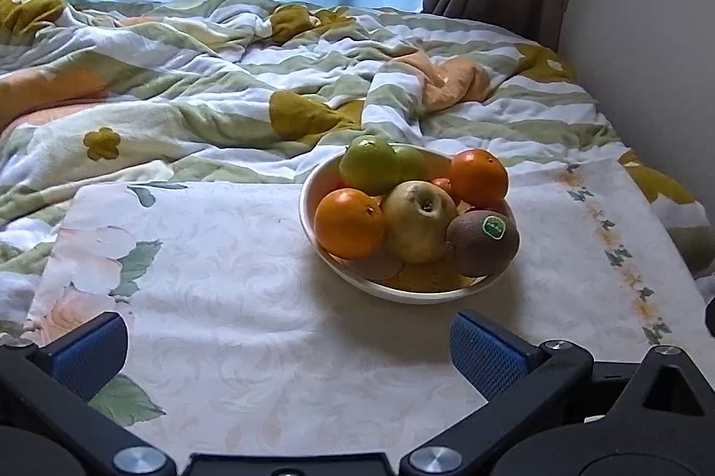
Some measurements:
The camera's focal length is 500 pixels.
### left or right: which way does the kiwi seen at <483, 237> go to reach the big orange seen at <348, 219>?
left

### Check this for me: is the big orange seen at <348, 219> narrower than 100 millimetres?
yes

